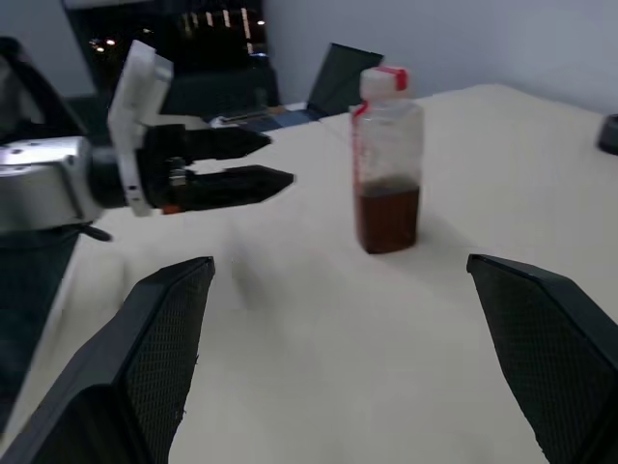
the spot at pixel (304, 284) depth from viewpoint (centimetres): 34
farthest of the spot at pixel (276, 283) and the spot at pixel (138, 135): spot at pixel (276, 283)
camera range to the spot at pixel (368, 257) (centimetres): 36
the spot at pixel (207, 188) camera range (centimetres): 27
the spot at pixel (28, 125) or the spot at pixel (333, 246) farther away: spot at pixel (28, 125)
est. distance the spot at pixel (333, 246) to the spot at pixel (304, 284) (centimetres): 6
